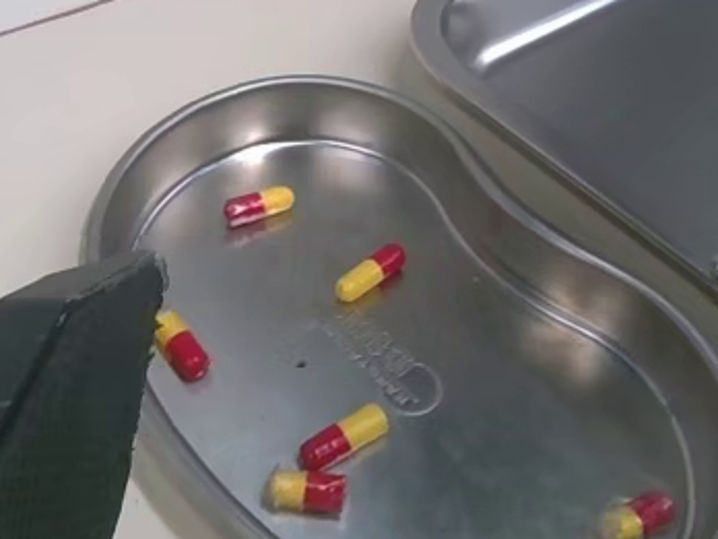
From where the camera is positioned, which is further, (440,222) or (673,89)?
(673,89)

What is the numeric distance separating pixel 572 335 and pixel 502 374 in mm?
22

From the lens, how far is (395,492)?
184mm

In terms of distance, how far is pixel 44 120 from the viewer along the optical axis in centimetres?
25.6

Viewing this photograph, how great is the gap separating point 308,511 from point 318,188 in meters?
0.099

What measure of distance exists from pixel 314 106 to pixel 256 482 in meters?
0.118

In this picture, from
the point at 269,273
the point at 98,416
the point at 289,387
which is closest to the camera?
the point at 98,416

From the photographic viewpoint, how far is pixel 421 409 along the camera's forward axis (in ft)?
0.651

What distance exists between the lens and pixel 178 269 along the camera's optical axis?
0.222 m

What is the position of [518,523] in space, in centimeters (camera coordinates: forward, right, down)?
(18.0, 3.5, 5.5)

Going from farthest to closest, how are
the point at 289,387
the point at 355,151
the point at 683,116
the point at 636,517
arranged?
the point at 683,116
the point at 355,151
the point at 289,387
the point at 636,517

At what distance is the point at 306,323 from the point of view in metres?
0.215

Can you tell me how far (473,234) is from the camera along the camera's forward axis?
0.228m

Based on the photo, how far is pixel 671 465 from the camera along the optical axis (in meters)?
0.187

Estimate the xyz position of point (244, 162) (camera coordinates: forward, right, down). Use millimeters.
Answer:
(242, -34, -32)

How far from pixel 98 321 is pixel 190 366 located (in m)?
0.119

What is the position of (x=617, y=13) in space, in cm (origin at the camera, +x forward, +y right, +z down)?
(31.9, 10.5, -10.3)

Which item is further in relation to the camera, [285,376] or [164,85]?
[164,85]

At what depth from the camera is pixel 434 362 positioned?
0.208 meters

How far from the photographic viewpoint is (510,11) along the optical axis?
29.8 centimetres

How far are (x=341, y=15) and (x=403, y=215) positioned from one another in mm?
105

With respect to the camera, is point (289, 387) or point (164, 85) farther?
point (164, 85)

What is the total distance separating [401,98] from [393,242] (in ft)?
0.147
